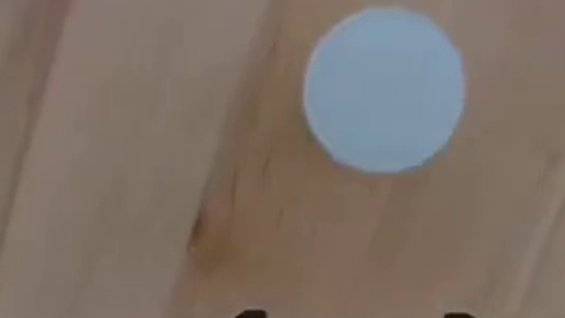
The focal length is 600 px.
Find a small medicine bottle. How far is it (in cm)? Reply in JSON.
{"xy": [385, 88], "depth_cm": 9.7}
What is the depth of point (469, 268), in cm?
17.1
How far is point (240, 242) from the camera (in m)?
0.164
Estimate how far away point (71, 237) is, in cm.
16.0
